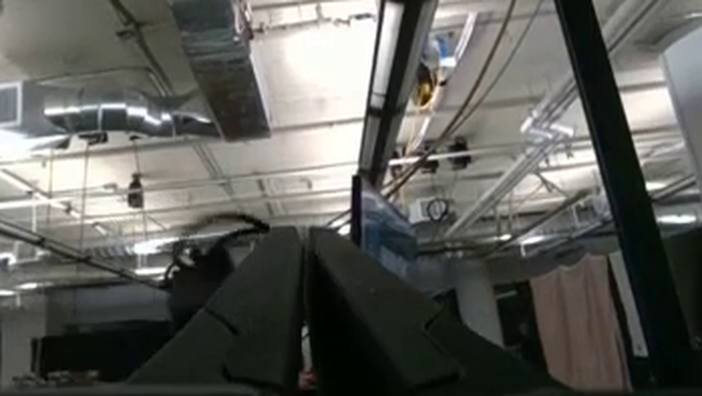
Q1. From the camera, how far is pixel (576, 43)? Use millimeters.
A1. Roughly 795 mm.

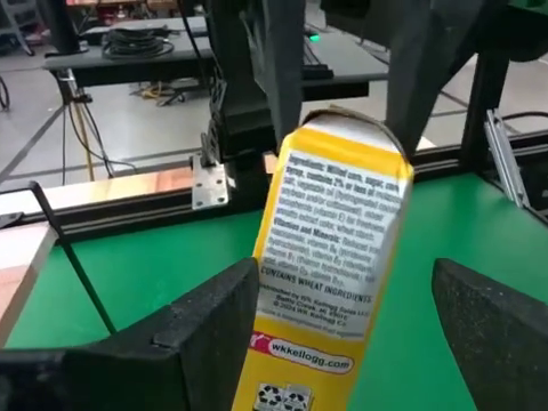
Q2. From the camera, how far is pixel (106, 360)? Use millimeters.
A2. Roughly 43 mm.

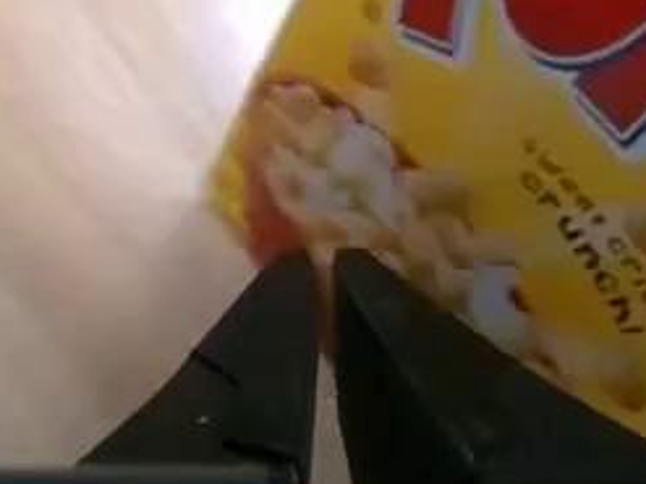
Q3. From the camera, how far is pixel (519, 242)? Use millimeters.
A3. Roughly 102 mm.

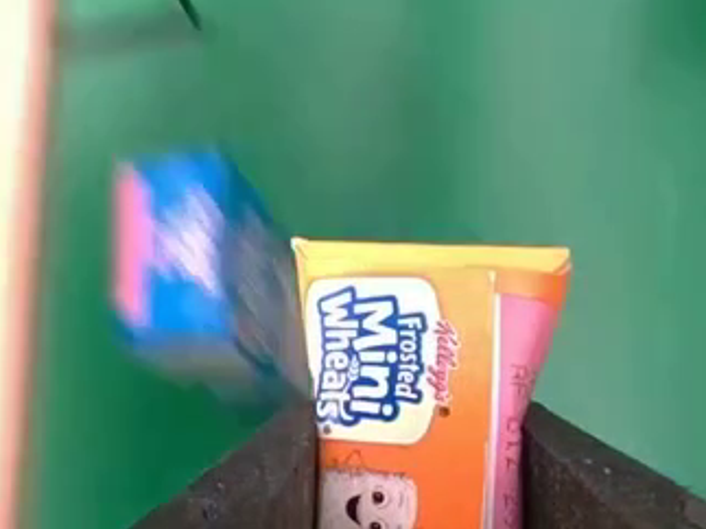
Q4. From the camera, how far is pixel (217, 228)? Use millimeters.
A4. Roughly 251 mm.

